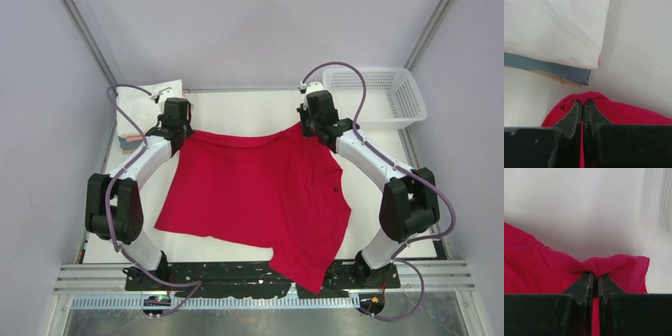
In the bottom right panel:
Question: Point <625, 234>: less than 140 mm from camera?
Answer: Nope

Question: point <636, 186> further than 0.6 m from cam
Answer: Nope

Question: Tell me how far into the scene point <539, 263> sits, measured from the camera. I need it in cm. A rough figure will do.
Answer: Roughly 26 cm.

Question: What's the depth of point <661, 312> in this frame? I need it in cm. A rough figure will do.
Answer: Point <661, 312> sits about 3 cm away.

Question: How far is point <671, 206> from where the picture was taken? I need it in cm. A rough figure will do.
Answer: 31 cm or so.

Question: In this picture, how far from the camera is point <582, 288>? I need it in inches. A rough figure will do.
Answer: That's 3 in.

